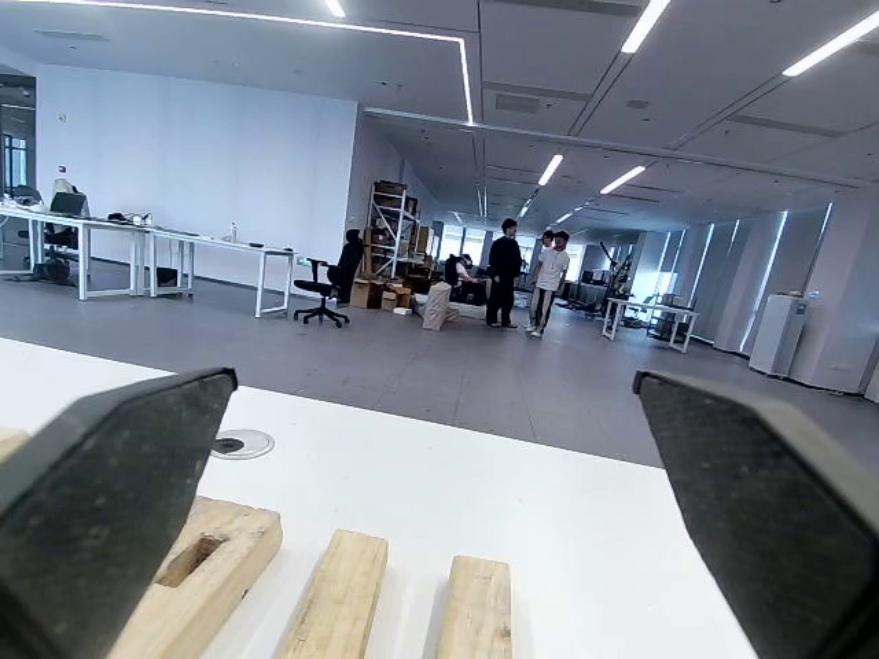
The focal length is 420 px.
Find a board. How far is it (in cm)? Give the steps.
Location: (334, 617)
Opposite edges: (308, 593), (375, 609)
Size in pixels = sqrt((375 - 308)**2 + (609 - 593)**2) = 69 px
Real size ~ 3.5 cm
Distance = focal length * real size / size in pixels = 420 * 3.5 / 69 = 21.3 cm
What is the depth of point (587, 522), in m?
0.342
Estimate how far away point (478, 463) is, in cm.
41.4
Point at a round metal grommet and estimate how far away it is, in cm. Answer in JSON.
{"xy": [234, 445], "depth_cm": 37.3}
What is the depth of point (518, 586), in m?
0.261
